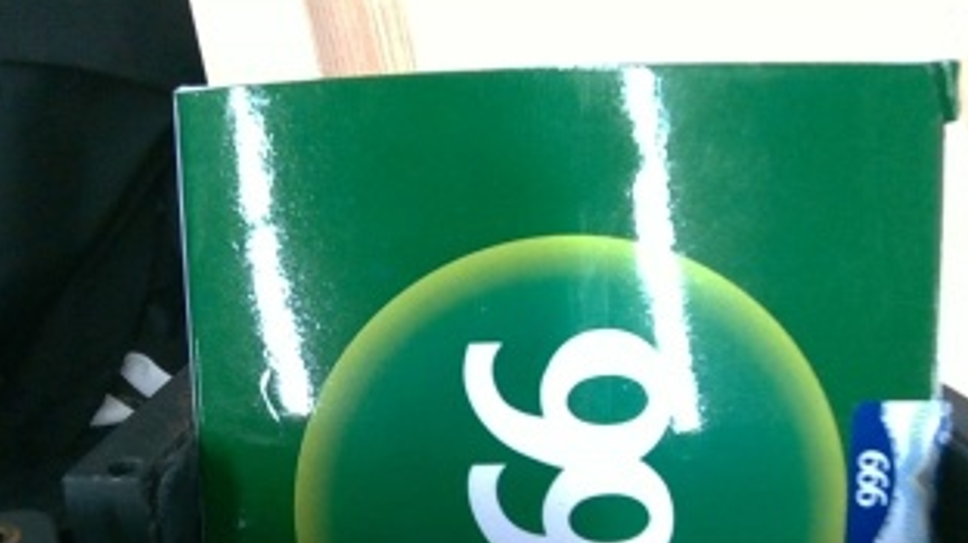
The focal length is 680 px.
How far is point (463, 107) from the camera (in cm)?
6.6
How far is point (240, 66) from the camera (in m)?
0.214
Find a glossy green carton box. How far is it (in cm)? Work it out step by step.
Position in the image: (566, 280)
Edges: (198, 385), (933, 382)
Span in the image = sqrt((933 - 198)^2 + (385 - 382)^2) = 735 px
Actual span: about 7.6 cm
Distance = focal length * actual span / span in the image = 680 * 7.6 / 735 = 7.0 cm
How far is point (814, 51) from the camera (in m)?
0.223
